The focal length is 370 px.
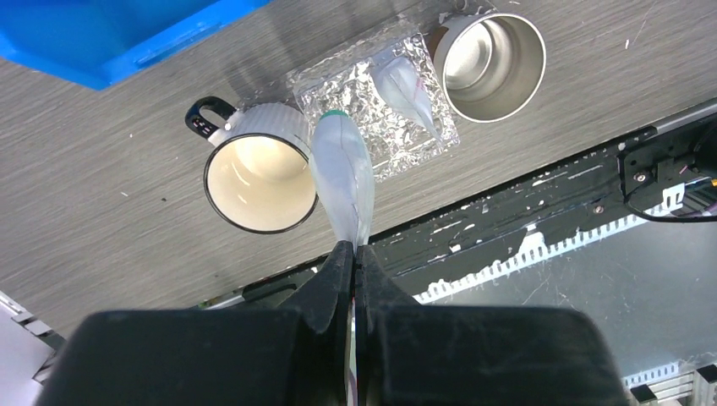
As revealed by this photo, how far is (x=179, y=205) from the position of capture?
400mm

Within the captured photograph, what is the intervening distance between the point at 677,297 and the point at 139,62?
2.402 feet

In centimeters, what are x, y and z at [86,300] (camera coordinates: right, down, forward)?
(-34.4, 12.1, 45.8)

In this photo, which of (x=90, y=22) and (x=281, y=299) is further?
(x=281, y=299)

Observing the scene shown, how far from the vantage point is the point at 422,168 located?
40.0 centimetres

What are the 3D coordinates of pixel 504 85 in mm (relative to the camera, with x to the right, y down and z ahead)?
(124, -102, 309)

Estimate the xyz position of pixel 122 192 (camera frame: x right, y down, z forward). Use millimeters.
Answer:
(-252, -14, 387)

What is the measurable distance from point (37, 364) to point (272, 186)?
478 millimetres

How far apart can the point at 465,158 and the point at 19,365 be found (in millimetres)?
654

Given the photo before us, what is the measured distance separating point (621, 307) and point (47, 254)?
0.765 metres

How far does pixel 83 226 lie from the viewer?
0.404 meters

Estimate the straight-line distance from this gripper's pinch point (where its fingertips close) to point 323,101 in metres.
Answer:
0.153

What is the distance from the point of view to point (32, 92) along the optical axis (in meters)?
0.330

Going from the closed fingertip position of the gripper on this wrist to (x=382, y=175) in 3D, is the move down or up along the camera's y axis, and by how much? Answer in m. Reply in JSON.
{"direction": "up", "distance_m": 0.043}

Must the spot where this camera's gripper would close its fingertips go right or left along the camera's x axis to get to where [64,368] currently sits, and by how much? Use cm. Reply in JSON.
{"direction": "left", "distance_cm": 2.3}

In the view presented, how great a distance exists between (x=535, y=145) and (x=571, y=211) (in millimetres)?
107

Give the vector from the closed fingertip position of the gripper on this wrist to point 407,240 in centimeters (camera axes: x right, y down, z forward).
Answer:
(6.3, 2.5, 29.8)

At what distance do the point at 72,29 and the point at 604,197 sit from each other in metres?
0.541

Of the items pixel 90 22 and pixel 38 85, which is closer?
pixel 90 22

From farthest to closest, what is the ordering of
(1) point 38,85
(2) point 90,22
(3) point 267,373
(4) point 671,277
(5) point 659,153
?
1. (4) point 671,277
2. (5) point 659,153
3. (1) point 38,85
4. (2) point 90,22
5. (3) point 267,373

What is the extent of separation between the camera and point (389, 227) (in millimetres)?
437

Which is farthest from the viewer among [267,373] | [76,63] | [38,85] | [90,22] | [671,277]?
[671,277]

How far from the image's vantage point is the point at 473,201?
427mm

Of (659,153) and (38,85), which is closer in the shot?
(38,85)

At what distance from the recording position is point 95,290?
45.1 cm

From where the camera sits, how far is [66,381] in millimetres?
30

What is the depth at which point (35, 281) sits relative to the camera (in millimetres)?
437
